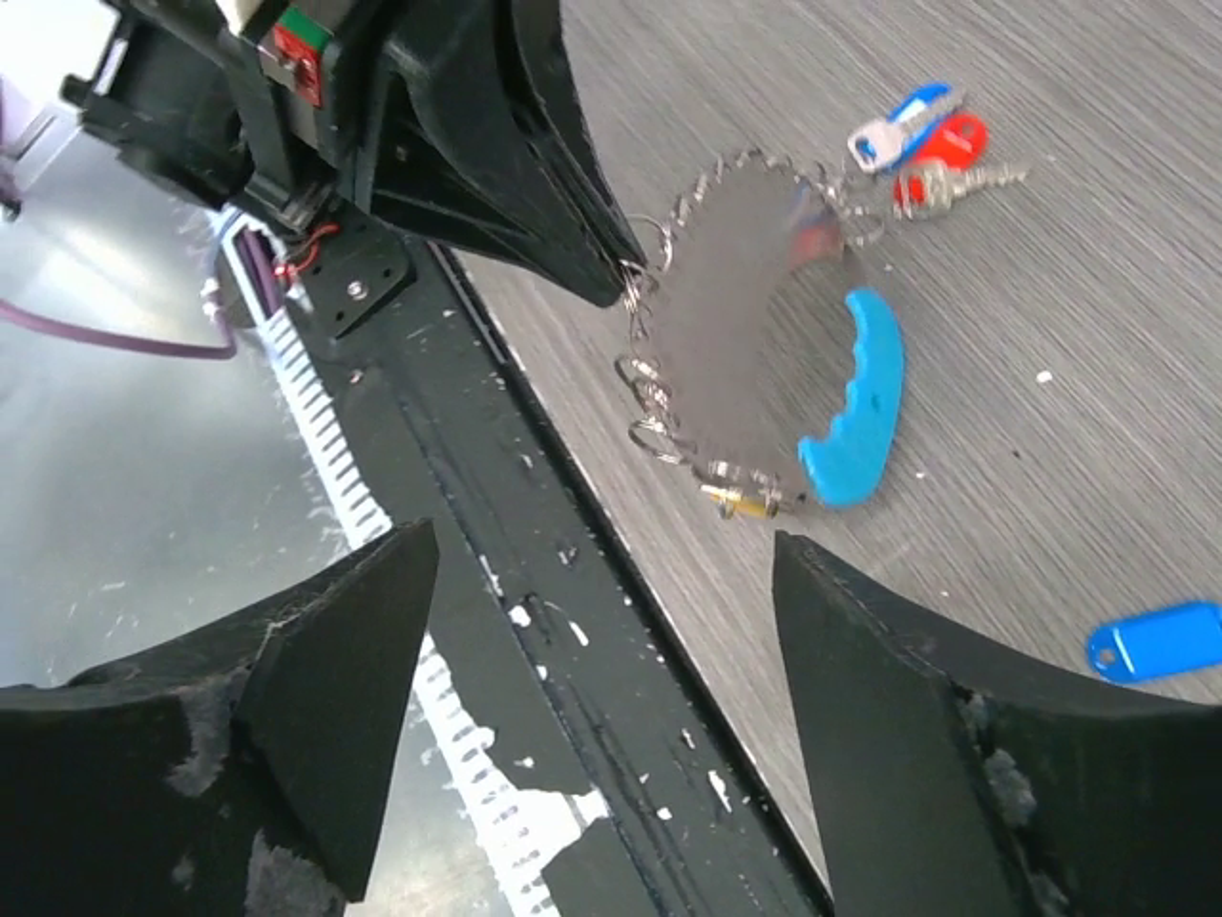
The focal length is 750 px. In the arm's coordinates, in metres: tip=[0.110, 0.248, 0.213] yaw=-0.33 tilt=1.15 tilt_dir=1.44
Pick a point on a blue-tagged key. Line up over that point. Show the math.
Blue-tagged key: pixel (1169, 640)
Where the gripper would land: (791, 596)
Offset right in the picture ~ 0.135 m
Offset up in the picture ~ -0.018 m
Picture right, in the arm's axes = (cos(yaw), sin(yaw)) = (cos(-0.33), sin(-0.33)) = (0.946, -0.324)
Picture up, in the arm's axes = (-sin(yaw), cos(yaw)) = (0.324, 0.946)
Move = offset right * picture right + offset up * picture up = 0.135 * (0.946, -0.324) + (-0.018) * (0.324, 0.946) = (0.122, -0.061) m
New position = tip + move = (0.110, 0.248) + (0.122, -0.061) = (0.232, 0.187) m
Length of the move = sqrt(0.122**2 + (-0.061)**2) = 0.136 m
Lined up to begin with (within 0.02 m)? 0.136 >= 0.02, so no
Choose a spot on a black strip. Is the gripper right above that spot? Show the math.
Black strip: pixel (646, 734)
Where the gripper would land: (791, 596)
Offset right in the picture ~ -0.068 m
Offset up in the picture ~ -0.060 m
Picture right, in the arm's axes = (cos(yaw), sin(yaw)) = (cos(-0.33), sin(-0.33)) = (0.946, -0.324)
Picture up, in the arm's axes = (-sin(yaw), cos(yaw)) = (0.324, 0.946)
Move = offset right * picture right + offset up * picture up = -0.068 * (0.946, -0.324) + (-0.060) * (0.324, 0.946) = (-0.084, -0.035) m
New position = tip + move = (0.110, 0.248) + (-0.084, -0.035) = (0.026, 0.213) m
Length of the move = sqrt((-0.084)**2 + (-0.035)**2) = 0.091 m
Lined up (within 0.02 m)? 0.091 >= 0.02, so no
